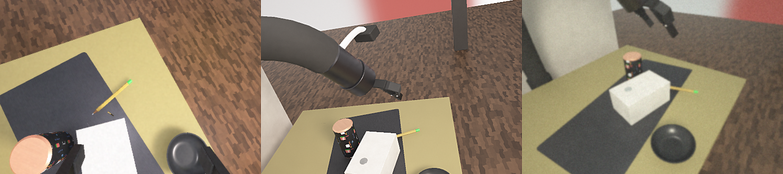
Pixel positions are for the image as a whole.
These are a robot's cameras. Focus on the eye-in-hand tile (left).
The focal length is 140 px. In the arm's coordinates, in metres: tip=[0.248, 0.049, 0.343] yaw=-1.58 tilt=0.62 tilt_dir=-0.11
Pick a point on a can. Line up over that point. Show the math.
Can: at (39, 153)
Where the gripper would land, going straight down: (129, 133)
Gap right in the image ~ -0.156 m
Gap up in the image ~ -0.025 m
Image right, in the arm's axes = (cos(yaw), sin(yaw)) = (cos(-1.58), sin(-1.58)) = (-0.009, -1.000)
Image up, in the arm's axes = (-sin(yaw), cos(yaw)) = (1.000, -0.009)
Move = gap right * image right + gap up * image up = -0.156 * (-0.009, -1.000) + (-0.025) * (1.000, -0.009) = (-0.024, 0.156) m
New position = tip + move = (0.248, 0.049) + (-0.024, 0.156) = (0.224, 0.205) m
Length of the move = sqrt((-0.024)**2 + 0.156**2) = 0.158 m
Lined up before moving (within 0.02 m)? 0.158 >= 0.02, so no
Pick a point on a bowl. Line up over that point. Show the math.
Bowl: at (186, 157)
Where the gripper would land, going straight down: (129, 133)
Gap right in the image ~ 0.147 m
Gap up in the image ~ -0.058 m
Image right, in the arm's axes = (cos(yaw), sin(yaw)) = (cos(-1.58), sin(-1.58)) = (-0.009, -1.000)
Image up, in the arm's axes = (-sin(yaw), cos(yaw)) = (1.000, -0.009)
Move = gap right * image right + gap up * image up = 0.147 * (-0.009, -1.000) + (-0.058) * (1.000, -0.009) = (-0.059, -0.146) m
New position = tip + move = (0.248, 0.049) + (-0.059, -0.146) = (0.189, -0.097) m
Length of the move = sqrt((-0.059)**2 + (-0.146)**2) = 0.157 m
Lined up before moving (within 0.02 m)? 0.157 >= 0.02, so no
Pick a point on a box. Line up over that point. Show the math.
Box: at (110, 168)
Where the gripper would land, going straight down: (129, 133)
Gap right in the image ~ -0.040 m
Gap up in the image ~ -0.060 m
Image right, in the arm's axes = (cos(yaw), sin(yaw)) = (cos(-1.58), sin(-1.58)) = (-0.009, -1.000)
Image up, in the arm's axes = (-sin(yaw), cos(yaw)) = (1.000, -0.009)
Move = gap right * image right + gap up * image up = -0.040 * (-0.009, -1.000) + (-0.060) * (1.000, -0.009) = (-0.060, 0.041) m
New position = tip + move = (0.248, 0.049) + (-0.060, 0.041) = (0.188, 0.090) m
Length of the move = sqrt((-0.060)**2 + 0.041**2) = 0.073 m
Lined up before moving (within 0.02 m)? 0.073 >= 0.02, so no
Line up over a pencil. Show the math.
Pencil: at (112, 96)
Where the gripper would land, going straight down: (129, 133)
Gap right in the image ~ -0.050 m
Gap up in the image ~ 0.095 m
Image right, in the arm's axes = (cos(yaw), sin(yaw)) = (cos(-1.58), sin(-1.58)) = (-0.009, -1.000)
Image up, in the arm's axes = (-sin(yaw), cos(yaw)) = (1.000, -0.009)
Move = gap right * image right + gap up * image up = -0.050 * (-0.009, -1.000) + 0.095 * (1.000, -0.009) = (0.095, 0.049) m
New position = tip + move = (0.248, 0.049) + (0.095, 0.049) = (0.343, 0.098) m
Length of the move = sqrt(0.095**2 + 0.049**2) = 0.107 m
Lined up before moving (within 0.02 m)? 0.107 >= 0.02, so no
